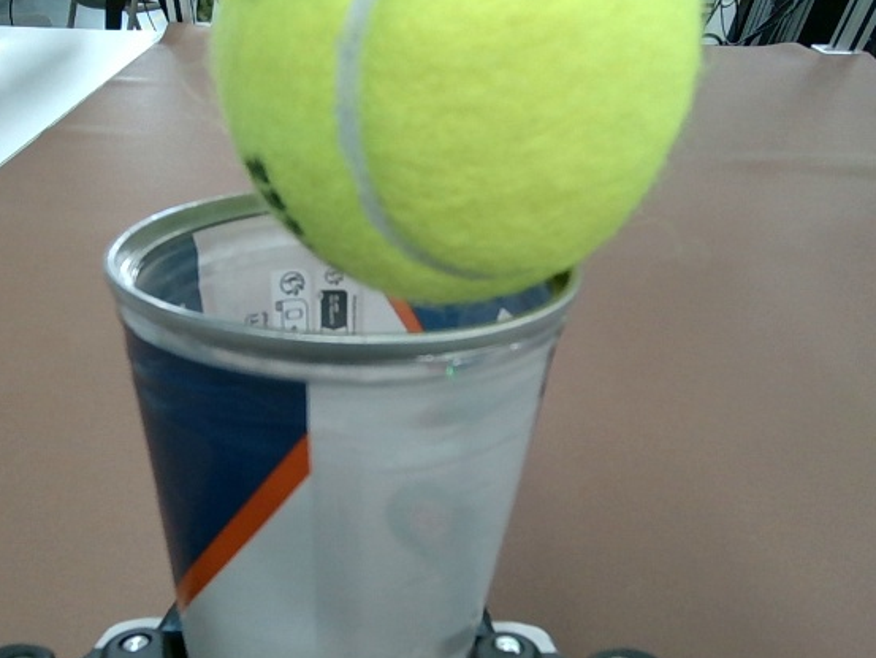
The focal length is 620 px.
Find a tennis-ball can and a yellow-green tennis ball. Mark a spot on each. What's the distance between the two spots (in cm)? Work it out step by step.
Tennis-ball can: at (339, 428), depth: about 8.0 cm
Yellow-green tennis ball: at (452, 143), depth: about 6.6 cm
Difference across the image: about 3.4 cm
Depth difference = 8.0 - 6.6 = 1.4 cm
Distance = sqrt(difference across the image^2 + depth difference^2) = sqrt(3.4^2 + 1.4^2) = 3.7 cm
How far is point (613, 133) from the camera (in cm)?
6.9
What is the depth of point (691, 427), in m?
0.364
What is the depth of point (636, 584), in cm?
28.6
